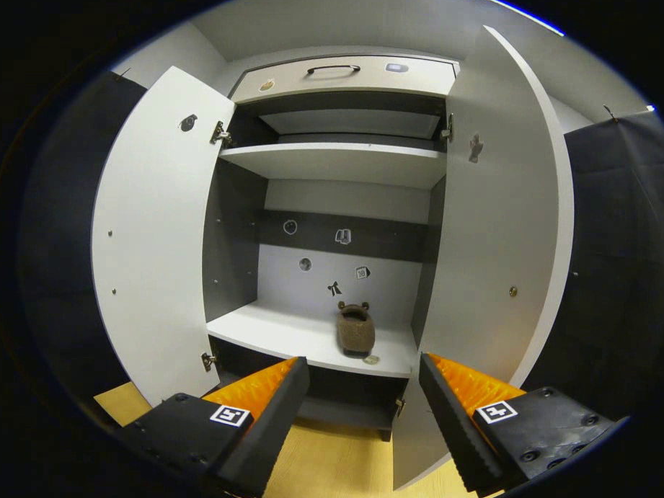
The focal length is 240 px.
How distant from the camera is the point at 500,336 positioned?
0.420ft

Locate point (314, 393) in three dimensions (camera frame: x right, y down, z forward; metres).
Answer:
(-0.058, 0.410, 0.473)

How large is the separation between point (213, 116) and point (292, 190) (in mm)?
380

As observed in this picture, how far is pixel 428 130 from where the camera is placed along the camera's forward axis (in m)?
0.527

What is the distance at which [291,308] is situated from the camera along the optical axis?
701mm

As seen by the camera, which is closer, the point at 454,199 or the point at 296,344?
the point at 454,199

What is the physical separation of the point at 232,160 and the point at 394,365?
0.631 m

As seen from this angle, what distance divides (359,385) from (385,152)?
2.089 feet

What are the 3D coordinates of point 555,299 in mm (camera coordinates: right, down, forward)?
(132, 34, 85)

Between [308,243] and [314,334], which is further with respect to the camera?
[308,243]

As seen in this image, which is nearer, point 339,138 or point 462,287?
point 462,287

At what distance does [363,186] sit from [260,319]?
52.0 cm

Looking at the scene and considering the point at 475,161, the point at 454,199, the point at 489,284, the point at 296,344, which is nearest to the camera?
the point at 489,284

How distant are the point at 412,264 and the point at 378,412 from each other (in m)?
0.467

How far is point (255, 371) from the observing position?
53.3 cm

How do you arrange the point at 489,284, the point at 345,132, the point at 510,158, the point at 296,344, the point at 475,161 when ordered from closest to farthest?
the point at 510,158, the point at 489,284, the point at 475,161, the point at 296,344, the point at 345,132

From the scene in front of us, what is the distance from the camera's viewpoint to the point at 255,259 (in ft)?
2.351

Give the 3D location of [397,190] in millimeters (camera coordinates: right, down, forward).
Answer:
(189, -197, 635)

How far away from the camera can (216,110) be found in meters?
0.376

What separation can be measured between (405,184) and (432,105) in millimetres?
261

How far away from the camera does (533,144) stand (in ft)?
0.321

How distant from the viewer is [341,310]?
53.4 cm

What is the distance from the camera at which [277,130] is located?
0.657 metres
